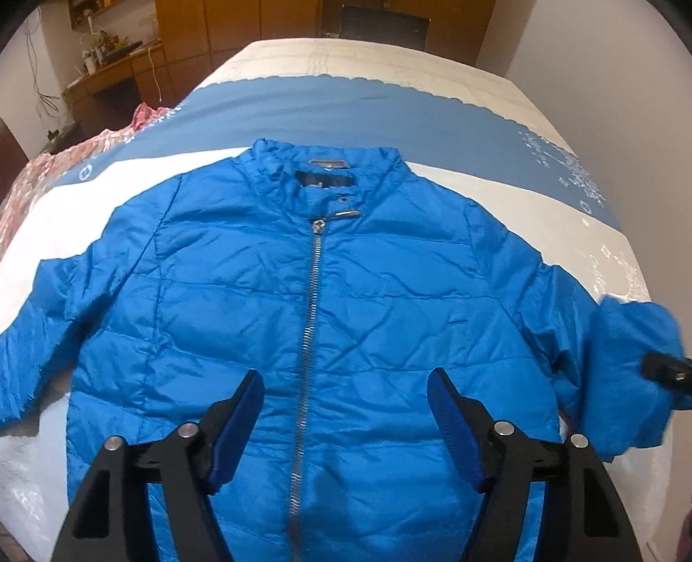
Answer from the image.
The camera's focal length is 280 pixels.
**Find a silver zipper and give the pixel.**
<310, 326>

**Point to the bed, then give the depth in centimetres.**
<438, 105>, 44.7 cm

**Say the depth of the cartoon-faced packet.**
This image doesn't seem to have a cartoon-faced packet in it.

